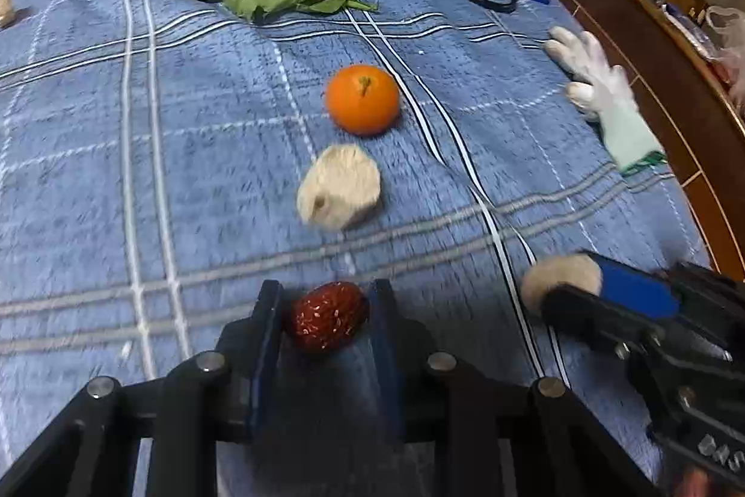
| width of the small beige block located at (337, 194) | 3.6 centimetres |
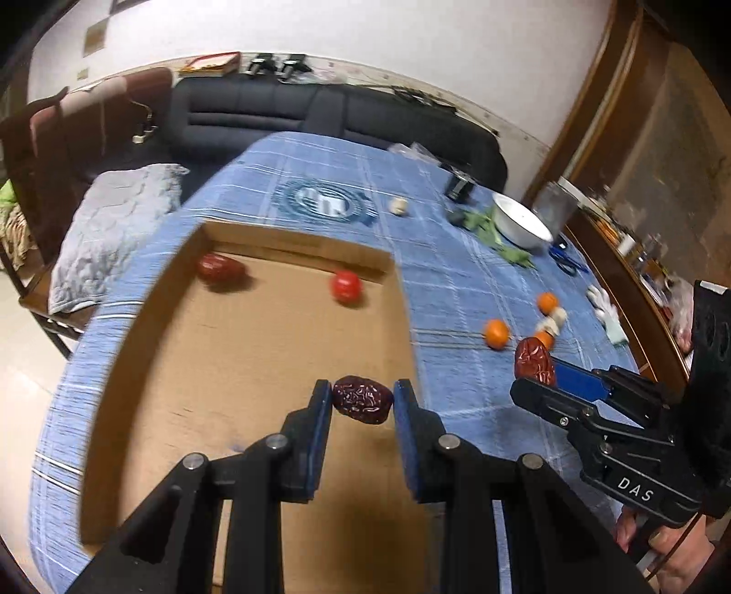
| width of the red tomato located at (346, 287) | 2.7 centimetres |
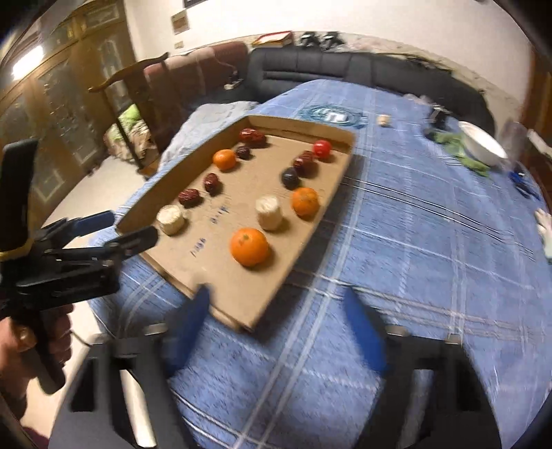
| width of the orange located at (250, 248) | 3.3 centimetres |
